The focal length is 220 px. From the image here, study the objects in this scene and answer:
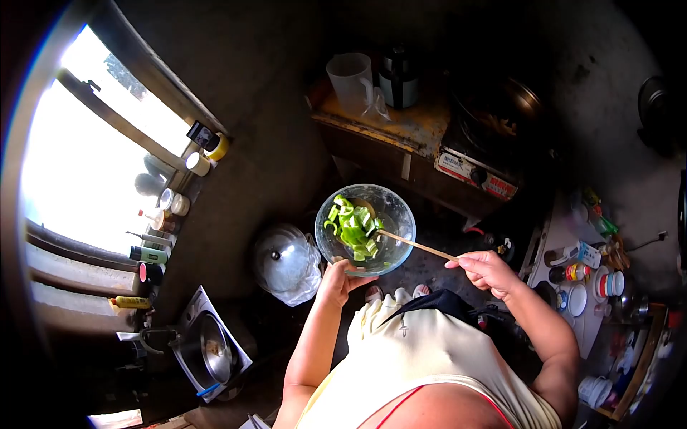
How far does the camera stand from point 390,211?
578 mm

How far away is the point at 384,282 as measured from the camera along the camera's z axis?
59.92 inches

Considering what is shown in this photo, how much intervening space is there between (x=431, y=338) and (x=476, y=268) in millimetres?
150

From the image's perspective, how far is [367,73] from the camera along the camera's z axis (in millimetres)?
594

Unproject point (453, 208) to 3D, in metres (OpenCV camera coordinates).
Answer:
(0.462, -0.056, 1.025)

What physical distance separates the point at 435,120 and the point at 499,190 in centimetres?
36.2

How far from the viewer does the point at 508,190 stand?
1.838 feet

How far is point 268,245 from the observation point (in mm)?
1100

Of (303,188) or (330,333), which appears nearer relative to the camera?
(330,333)

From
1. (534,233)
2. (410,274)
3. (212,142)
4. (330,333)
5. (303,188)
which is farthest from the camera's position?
(303,188)

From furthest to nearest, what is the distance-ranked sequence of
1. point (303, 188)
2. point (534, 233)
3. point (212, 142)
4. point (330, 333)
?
point (303, 188) → point (534, 233) → point (212, 142) → point (330, 333)

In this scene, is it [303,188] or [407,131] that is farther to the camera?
[303,188]

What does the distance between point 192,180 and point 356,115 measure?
2.318ft

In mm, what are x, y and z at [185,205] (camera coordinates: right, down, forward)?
(-705, -58, 674)

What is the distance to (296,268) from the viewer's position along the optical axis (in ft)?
3.246

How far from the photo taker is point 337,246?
1.855 ft

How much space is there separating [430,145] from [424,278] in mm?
929

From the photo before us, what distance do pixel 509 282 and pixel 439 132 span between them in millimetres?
603

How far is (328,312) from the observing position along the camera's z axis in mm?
382

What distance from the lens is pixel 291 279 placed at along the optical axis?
0.977m

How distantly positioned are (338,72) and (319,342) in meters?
0.766

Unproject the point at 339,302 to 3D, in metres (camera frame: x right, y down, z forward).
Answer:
(-0.042, 0.160, 0.406)

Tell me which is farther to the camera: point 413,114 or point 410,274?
point 410,274
